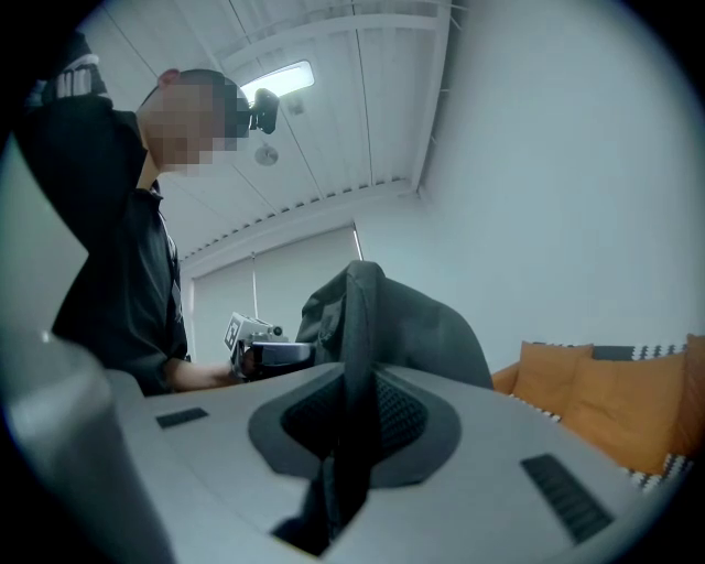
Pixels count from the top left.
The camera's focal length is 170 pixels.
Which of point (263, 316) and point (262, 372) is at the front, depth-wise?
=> point (262, 372)
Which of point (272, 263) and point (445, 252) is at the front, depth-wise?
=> point (445, 252)
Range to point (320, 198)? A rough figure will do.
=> 209 cm
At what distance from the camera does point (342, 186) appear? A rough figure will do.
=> 196 cm
